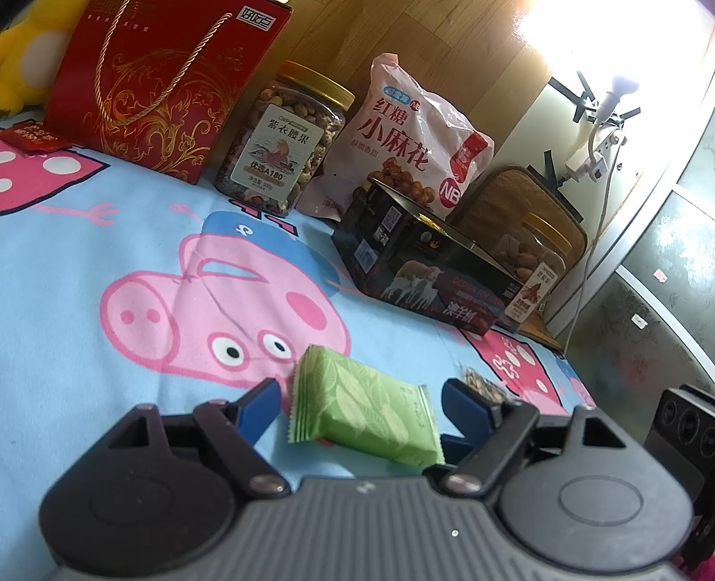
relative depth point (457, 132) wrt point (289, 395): 249mm
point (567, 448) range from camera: 66mm
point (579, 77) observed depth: 404mm
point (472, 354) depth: 339mm
